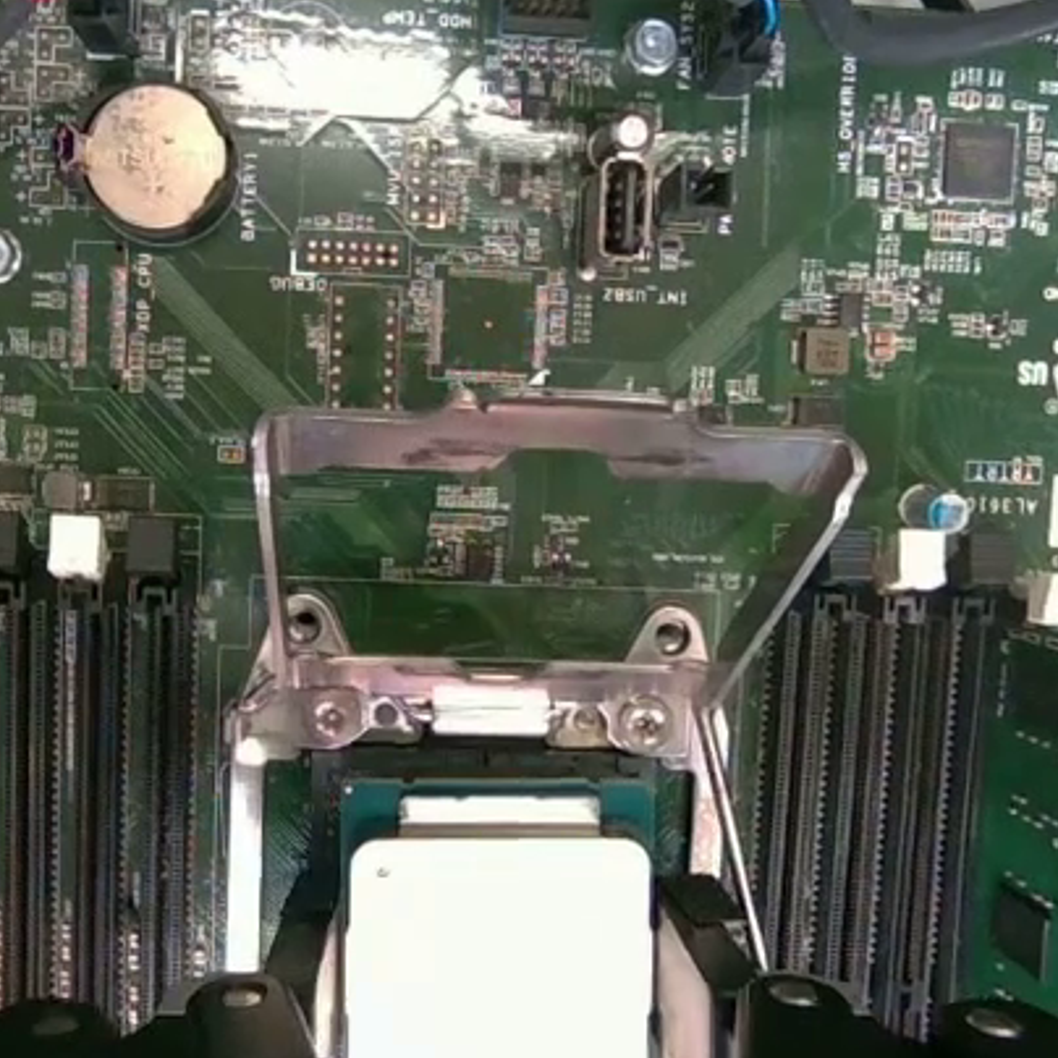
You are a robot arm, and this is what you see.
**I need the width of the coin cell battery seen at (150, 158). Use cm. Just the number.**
2

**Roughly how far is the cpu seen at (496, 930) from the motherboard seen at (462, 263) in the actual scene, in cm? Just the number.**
10

